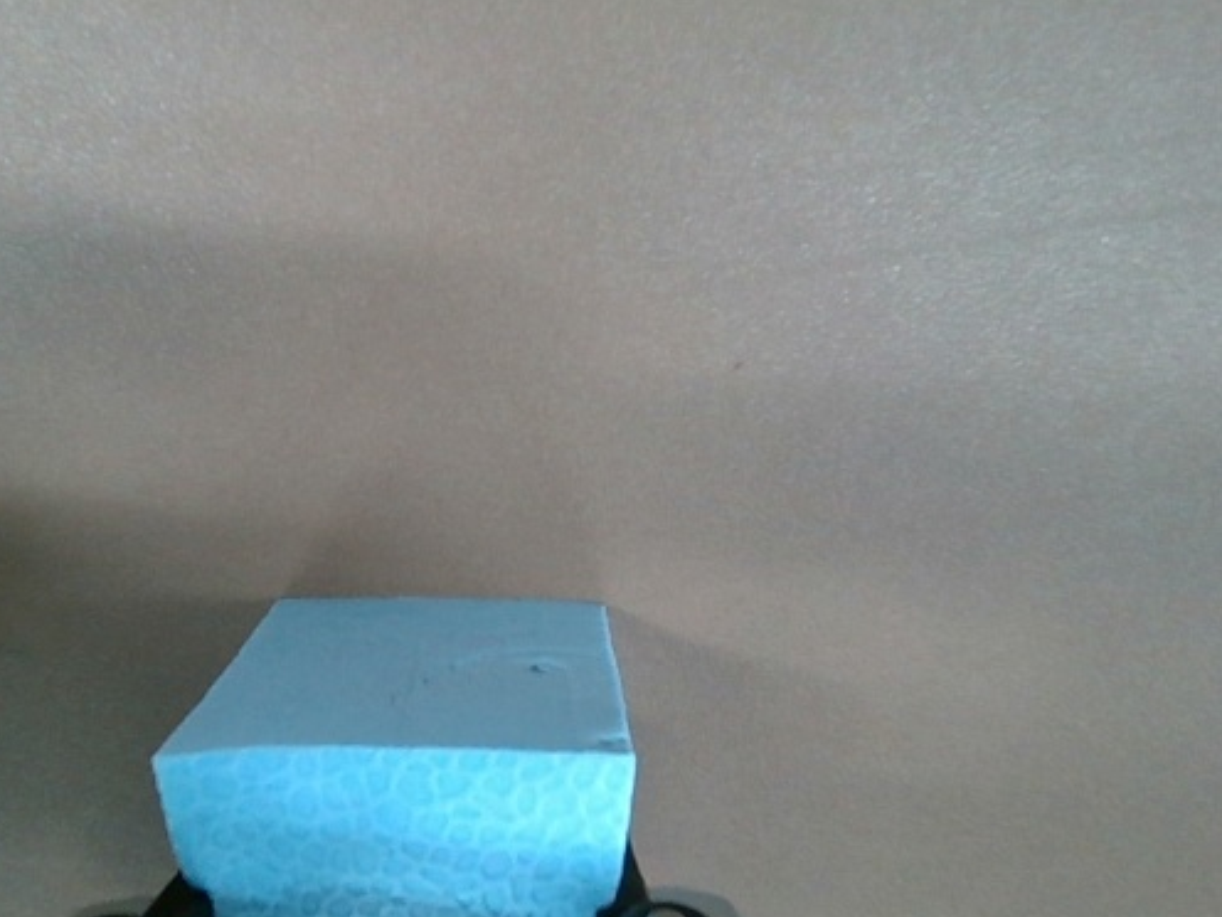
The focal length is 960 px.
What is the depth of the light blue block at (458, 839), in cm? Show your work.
Physical span ≈ 5.6 cm
Edge pixels: (173, 839), (624, 839)
Span in pixels = 624 − 173 = 451 px
Distance = focal length × physical span / span in pixels = 960 × 5.6 / 451 = 11.9 cm
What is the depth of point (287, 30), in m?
0.152
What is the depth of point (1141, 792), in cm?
17.5
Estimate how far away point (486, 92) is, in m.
0.152
